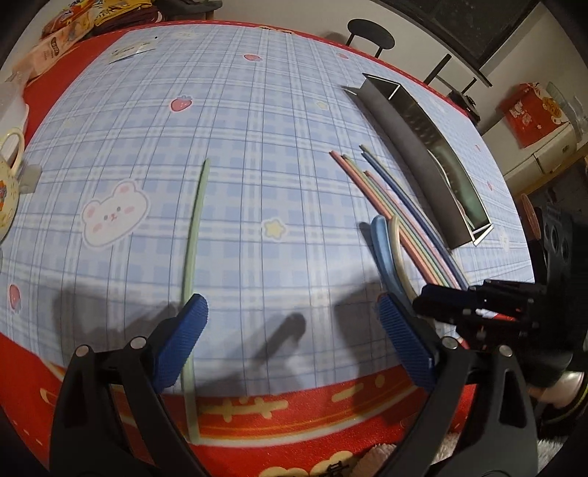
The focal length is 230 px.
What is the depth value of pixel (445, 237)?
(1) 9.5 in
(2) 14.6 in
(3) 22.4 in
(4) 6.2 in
1
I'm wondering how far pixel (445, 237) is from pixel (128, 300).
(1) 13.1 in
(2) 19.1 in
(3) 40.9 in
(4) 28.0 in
1
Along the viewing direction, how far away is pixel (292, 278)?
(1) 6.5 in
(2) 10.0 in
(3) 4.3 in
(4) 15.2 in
1
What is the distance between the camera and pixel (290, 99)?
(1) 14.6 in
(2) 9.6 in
2
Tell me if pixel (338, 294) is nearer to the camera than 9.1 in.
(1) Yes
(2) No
1
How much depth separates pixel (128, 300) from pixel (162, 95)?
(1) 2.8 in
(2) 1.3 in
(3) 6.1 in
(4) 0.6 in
1
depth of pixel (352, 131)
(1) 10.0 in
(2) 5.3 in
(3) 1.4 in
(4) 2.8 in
1
